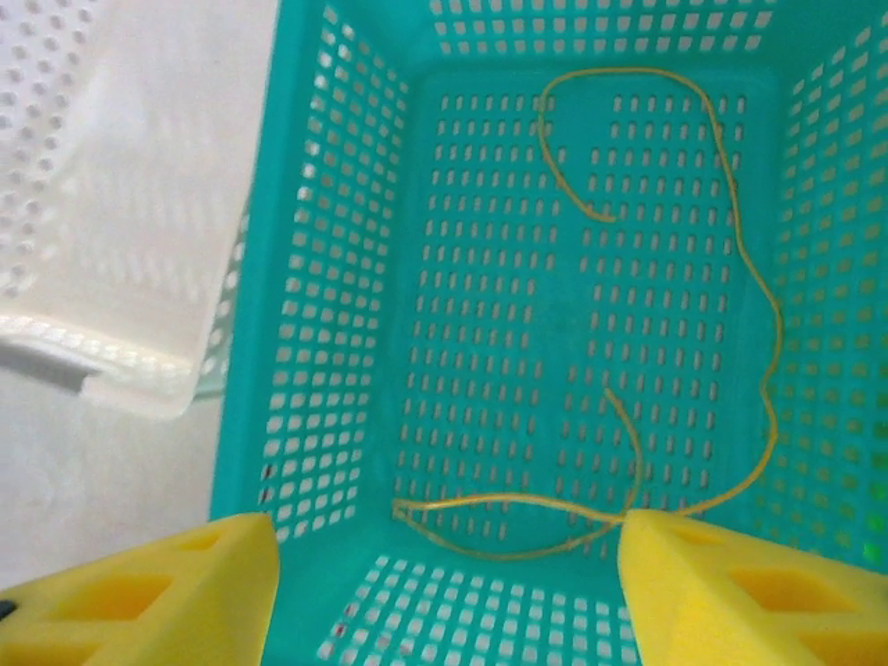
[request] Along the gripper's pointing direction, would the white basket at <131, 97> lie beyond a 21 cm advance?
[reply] yes
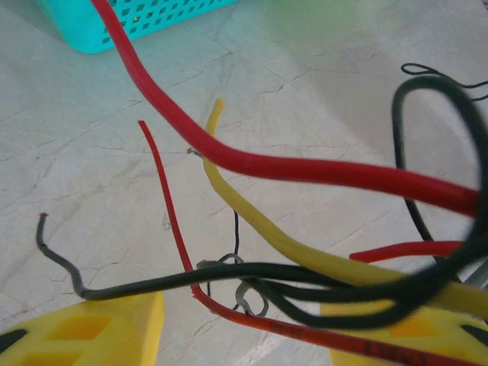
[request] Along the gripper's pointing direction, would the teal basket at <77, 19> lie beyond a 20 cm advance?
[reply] no
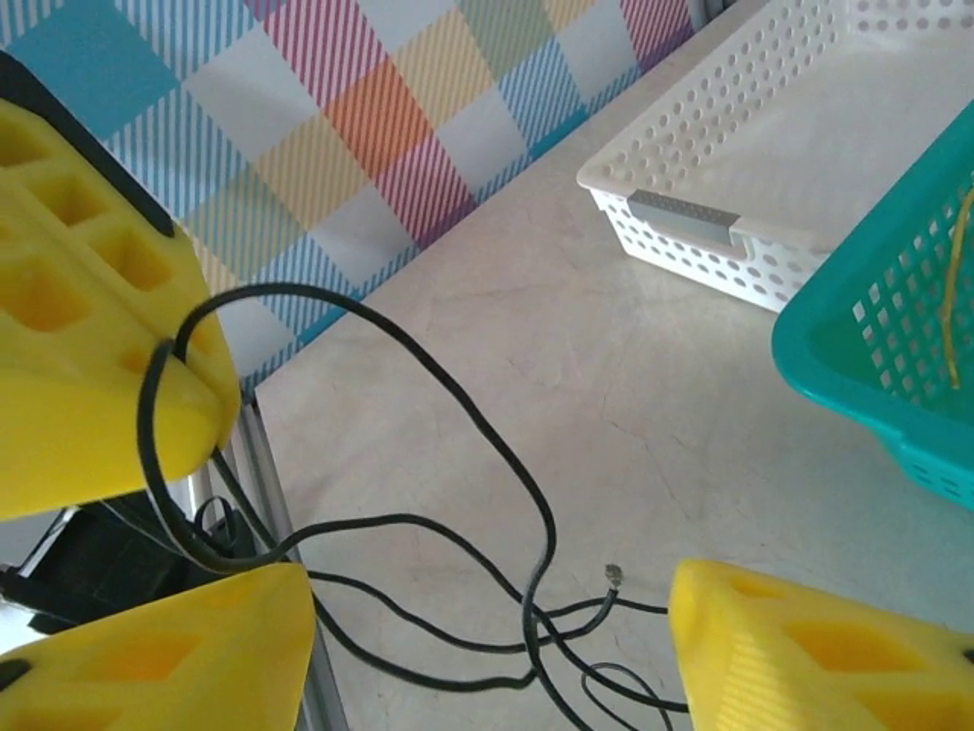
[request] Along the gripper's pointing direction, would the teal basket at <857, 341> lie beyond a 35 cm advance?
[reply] no
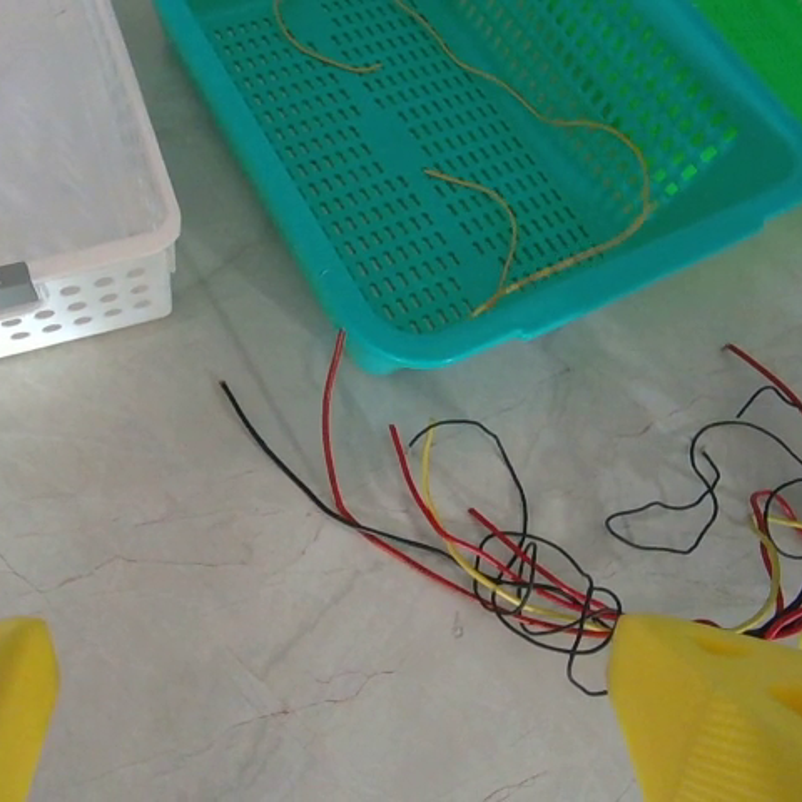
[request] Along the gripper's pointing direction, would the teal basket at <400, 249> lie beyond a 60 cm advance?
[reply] no
